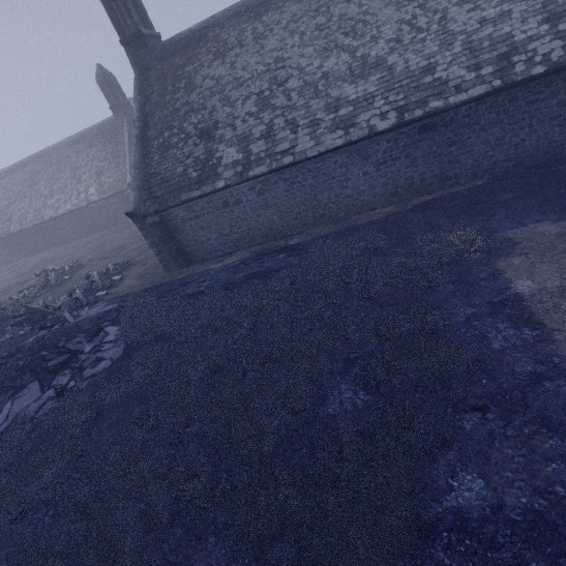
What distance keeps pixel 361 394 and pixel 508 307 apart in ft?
11.7

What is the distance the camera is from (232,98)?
48.7 ft

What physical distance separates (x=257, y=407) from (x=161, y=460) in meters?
1.95

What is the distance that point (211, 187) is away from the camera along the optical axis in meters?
14.2

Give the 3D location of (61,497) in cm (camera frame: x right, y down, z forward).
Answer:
(-424, 414, 647)

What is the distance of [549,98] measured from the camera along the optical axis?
10.6m

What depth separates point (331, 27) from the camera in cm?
1368

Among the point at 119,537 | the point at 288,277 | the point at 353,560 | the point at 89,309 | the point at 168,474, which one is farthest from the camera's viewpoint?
the point at 89,309

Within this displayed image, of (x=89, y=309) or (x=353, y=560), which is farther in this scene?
(x=89, y=309)

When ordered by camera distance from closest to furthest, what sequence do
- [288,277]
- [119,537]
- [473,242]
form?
[119,537] → [473,242] → [288,277]

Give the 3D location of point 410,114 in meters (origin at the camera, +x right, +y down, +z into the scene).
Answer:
(4.46, -5.84, 11.53)

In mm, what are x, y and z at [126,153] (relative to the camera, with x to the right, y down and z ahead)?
(-14933, -12382, 33389)

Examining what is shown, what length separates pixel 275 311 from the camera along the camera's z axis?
895 cm

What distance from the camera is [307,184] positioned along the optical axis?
13.5m

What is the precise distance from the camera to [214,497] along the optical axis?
5.26m

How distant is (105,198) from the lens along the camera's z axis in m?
33.6

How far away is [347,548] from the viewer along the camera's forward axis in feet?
13.0

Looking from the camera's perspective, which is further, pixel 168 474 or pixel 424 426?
pixel 168 474

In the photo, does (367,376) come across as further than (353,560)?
Yes

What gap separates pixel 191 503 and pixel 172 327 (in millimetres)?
6268

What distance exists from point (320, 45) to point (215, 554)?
16.4 m

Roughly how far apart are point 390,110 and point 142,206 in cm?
1105

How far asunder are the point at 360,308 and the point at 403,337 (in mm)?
1788
